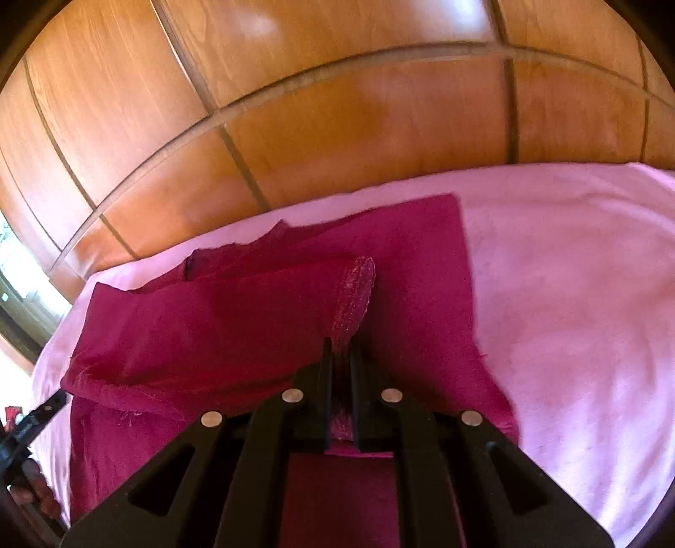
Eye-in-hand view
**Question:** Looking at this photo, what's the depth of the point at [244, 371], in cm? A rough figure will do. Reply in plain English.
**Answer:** Maybe 13 cm.

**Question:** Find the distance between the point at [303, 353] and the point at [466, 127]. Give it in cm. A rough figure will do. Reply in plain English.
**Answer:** Close to 31 cm.

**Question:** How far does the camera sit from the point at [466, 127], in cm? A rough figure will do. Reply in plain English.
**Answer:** That's 25 cm.

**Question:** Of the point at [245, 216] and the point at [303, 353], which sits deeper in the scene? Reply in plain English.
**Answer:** The point at [245, 216], by depth.

